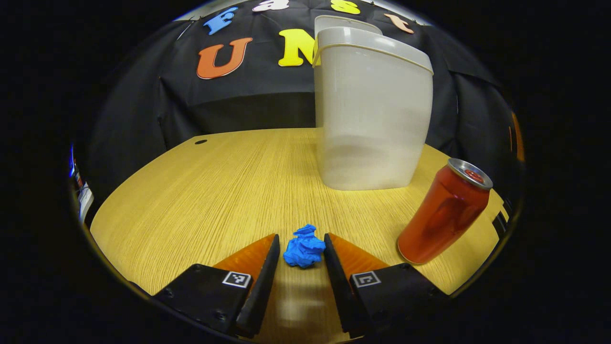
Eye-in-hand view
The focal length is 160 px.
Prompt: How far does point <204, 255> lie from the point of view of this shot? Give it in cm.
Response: 11.9 cm

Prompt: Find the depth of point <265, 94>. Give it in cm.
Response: 54.0 cm

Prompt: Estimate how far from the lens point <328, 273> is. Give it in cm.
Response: 11.0 cm

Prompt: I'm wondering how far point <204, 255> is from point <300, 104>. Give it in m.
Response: 0.640 m

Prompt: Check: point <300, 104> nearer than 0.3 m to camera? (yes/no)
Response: no

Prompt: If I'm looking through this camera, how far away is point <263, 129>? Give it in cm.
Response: 62.9 cm

